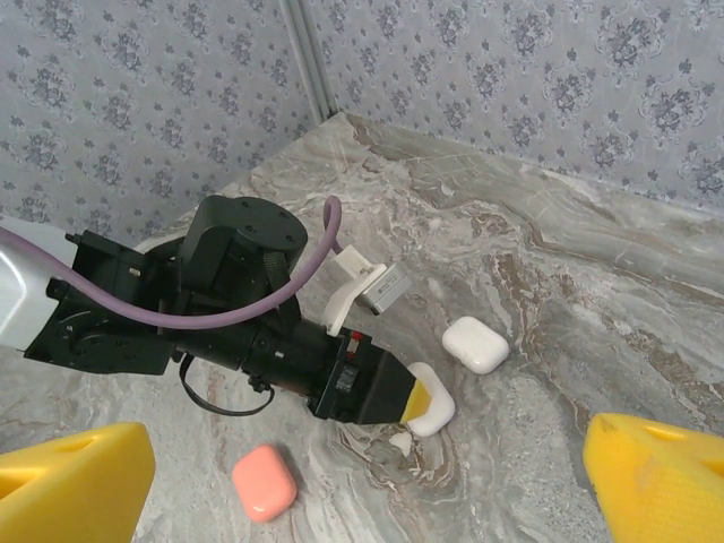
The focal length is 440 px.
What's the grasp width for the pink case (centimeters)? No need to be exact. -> About 4 cm
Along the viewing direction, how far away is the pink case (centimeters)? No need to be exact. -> About 36 cm
